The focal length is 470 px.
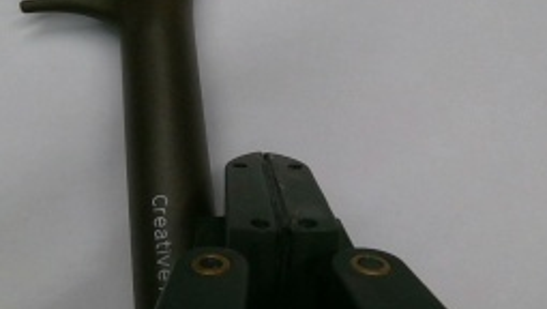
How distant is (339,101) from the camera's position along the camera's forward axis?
126 mm

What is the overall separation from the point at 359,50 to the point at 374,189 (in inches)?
1.57

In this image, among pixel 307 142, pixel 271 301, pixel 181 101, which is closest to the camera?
pixel 271 301

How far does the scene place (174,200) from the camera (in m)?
0.09

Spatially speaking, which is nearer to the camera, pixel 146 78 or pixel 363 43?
pixel 146 78

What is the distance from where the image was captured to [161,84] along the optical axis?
94mm

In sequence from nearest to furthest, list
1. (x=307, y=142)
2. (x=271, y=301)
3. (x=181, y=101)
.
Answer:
1. (x=271, y=301)
2. (x=181, y=101)
3. (x=307, y=142)

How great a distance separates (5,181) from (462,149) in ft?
0.38

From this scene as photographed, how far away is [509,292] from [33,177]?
11.8 centimetres

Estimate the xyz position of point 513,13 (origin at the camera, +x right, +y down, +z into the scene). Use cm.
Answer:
(6.8, -4.0, 14.3)

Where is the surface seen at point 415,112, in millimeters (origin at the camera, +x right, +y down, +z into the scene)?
(37, -11, 128)

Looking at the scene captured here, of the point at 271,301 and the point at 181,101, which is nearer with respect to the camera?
the point at 271,301

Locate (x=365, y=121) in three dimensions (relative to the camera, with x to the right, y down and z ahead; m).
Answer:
(0.024, -0.008, 0.125)

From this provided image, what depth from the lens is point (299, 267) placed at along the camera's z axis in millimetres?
73

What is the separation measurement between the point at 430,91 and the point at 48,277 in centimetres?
10.8

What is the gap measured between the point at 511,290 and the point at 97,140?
0.11 metres

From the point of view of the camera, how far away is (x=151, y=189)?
0.09 m

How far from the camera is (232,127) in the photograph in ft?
0.39

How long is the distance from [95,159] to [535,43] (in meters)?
0.12

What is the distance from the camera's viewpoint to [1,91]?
0.12 m

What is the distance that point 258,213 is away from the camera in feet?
0.26

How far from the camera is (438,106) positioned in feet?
0.42
